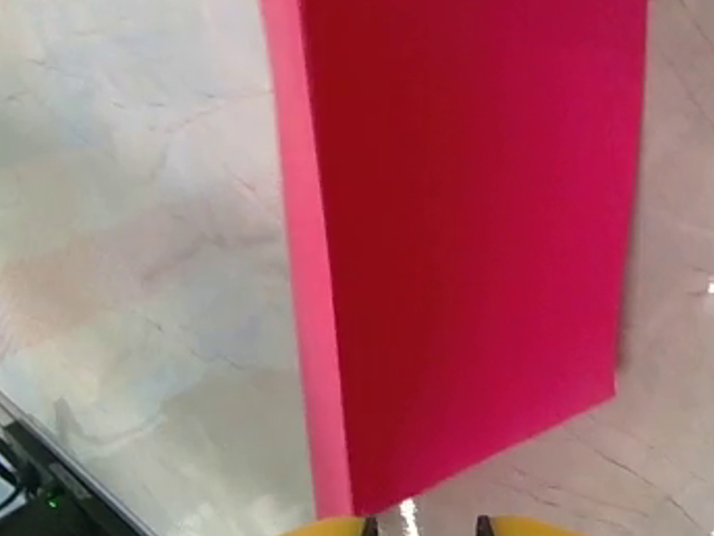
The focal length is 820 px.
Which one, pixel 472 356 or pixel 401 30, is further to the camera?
pixel 472 356

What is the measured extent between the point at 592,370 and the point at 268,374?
5.31 inches

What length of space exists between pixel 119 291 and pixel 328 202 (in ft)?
0.784

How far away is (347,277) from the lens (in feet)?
0.376

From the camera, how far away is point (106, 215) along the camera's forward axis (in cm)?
30.6

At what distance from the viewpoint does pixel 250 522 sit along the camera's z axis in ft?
1.067

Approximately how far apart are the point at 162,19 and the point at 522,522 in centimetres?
17.9

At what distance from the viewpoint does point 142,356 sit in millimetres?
340

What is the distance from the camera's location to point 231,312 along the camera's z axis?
0.858 ft

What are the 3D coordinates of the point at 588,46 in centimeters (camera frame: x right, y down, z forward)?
(3.4, -3.2, 11.6)

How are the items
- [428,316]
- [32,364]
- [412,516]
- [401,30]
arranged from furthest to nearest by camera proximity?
[32,364] → [412,516] → [428,316] → [401,30]

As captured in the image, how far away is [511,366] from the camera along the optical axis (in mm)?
136

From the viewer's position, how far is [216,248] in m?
0.251

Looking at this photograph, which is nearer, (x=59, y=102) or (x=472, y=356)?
(x=472, y=356)

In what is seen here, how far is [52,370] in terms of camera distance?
453 millimetres

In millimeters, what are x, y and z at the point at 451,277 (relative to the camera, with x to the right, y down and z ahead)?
(14, 1, 123)

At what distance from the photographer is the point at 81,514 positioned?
49.3 cm

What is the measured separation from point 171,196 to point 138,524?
261 millimetres

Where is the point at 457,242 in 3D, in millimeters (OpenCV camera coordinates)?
(15, -4, 121)

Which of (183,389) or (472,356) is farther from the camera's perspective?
(183,389)

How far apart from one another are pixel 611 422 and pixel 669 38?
3.00 inches

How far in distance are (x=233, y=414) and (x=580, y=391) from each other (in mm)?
172

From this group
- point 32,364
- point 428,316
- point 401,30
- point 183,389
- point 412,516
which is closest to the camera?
point 401,30
